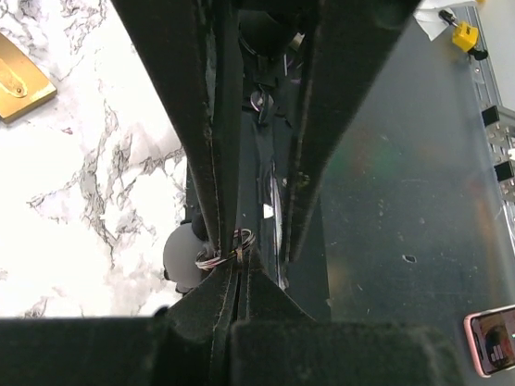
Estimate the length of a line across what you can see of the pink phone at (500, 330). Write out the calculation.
Real span: about 7.7 cm
Opposite edges: (494, 309), (511, 367)
Span in pixels = sqrt((511 - 494)^2 + (367 - 309)^2) = 60 px
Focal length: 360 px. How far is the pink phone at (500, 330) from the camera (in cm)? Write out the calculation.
Depth = focal length * real span / span in pixels = 360 * 7.7 / 60 = 46.2 cm
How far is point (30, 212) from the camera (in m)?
0.285
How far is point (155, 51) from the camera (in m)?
0.070
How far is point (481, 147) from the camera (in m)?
0.631
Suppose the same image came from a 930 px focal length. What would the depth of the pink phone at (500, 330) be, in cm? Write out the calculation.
Depth = focal length * real span / span in pixels = 930 * 7.7 / 60 = 119.3 cm
